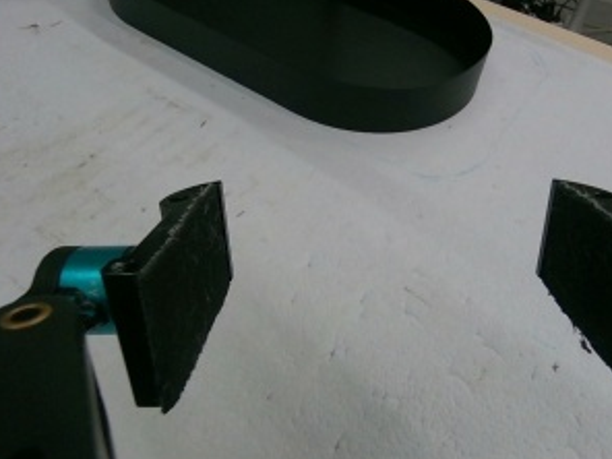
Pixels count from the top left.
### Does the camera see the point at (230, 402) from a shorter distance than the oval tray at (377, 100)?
yes

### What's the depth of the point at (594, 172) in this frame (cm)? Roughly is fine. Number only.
23

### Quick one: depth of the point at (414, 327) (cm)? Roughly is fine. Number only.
18

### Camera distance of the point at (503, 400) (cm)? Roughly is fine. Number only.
16

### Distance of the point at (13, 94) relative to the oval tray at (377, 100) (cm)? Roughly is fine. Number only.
21

